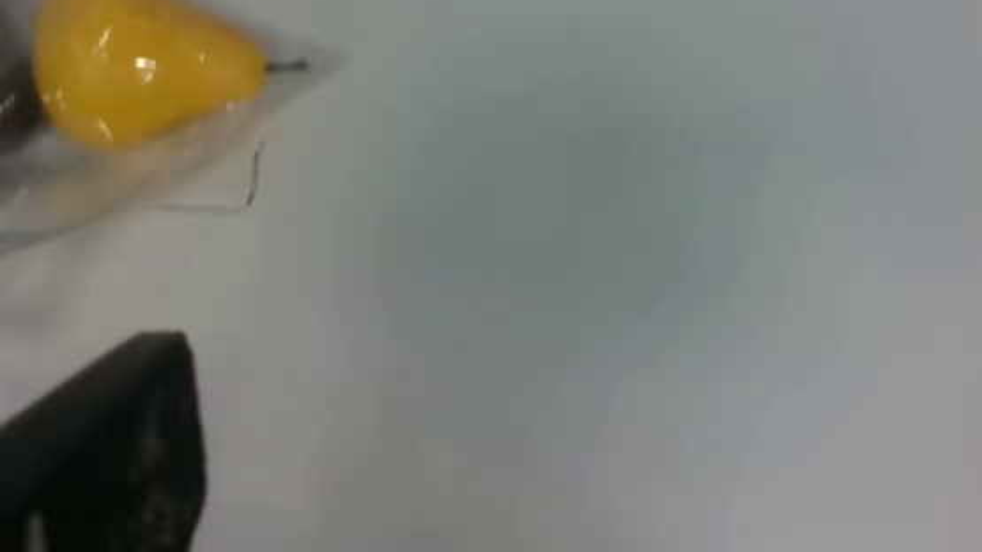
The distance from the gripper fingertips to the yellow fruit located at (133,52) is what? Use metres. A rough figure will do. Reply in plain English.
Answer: Something like 0.38 metres.
